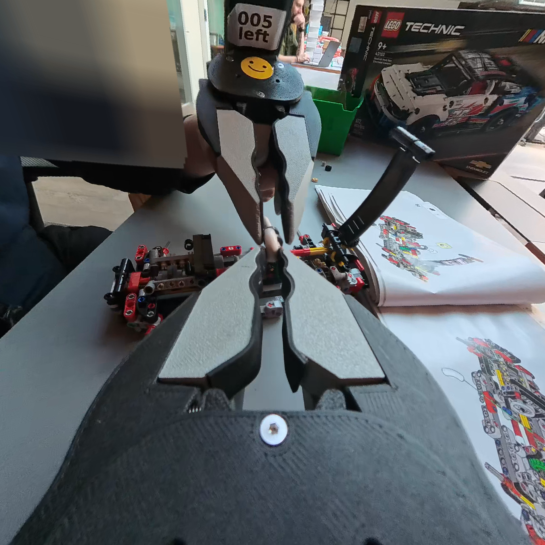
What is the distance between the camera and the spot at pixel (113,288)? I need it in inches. 7.2
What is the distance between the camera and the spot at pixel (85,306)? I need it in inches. 8.1
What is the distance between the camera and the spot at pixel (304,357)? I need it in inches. 2.7
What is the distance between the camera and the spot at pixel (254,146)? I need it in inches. 6.2
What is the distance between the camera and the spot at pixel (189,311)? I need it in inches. 3.4
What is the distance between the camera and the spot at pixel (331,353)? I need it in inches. 2.8
